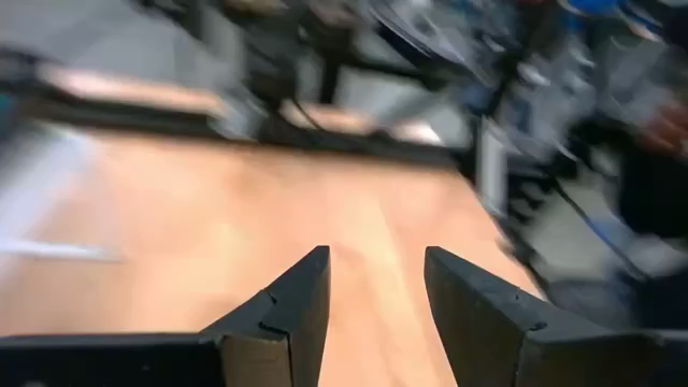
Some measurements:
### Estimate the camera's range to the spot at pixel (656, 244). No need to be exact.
About 27 inches.

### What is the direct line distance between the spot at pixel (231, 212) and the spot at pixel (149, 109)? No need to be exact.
About 10 inches.

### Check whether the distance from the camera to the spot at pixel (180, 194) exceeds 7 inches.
Yes.

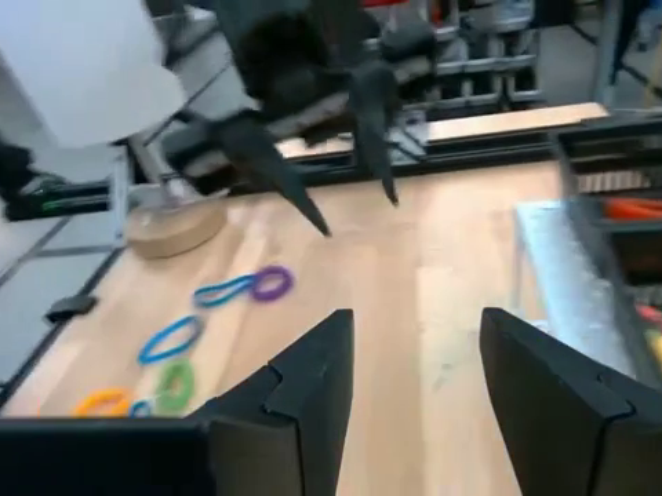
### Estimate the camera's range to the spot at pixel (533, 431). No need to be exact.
About 3 inches.

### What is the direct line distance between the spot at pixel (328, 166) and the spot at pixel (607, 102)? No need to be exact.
About 96 inches.

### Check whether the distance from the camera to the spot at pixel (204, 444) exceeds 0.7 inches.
Yes.

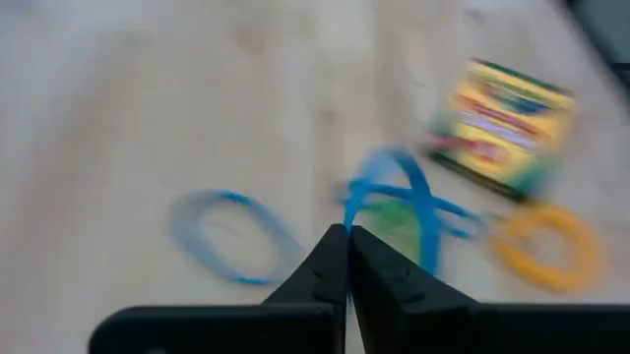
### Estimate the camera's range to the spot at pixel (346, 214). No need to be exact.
About 7 inches.

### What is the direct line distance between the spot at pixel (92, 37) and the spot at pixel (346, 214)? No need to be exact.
About 10 inches.

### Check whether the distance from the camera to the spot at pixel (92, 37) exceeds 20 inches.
No.

